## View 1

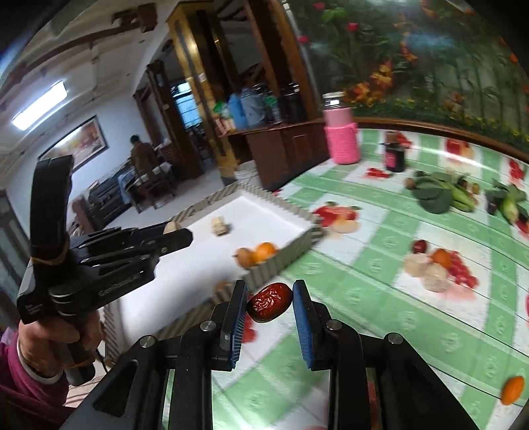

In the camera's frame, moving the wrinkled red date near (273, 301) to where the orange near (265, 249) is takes 0 cm left, 2 cm up and 14 cm forward.
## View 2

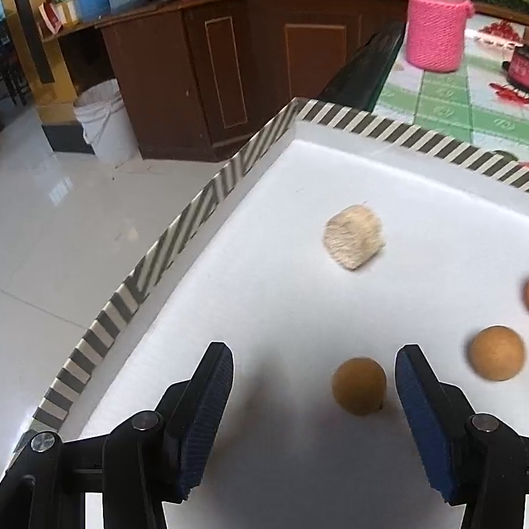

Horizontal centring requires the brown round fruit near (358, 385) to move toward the left.
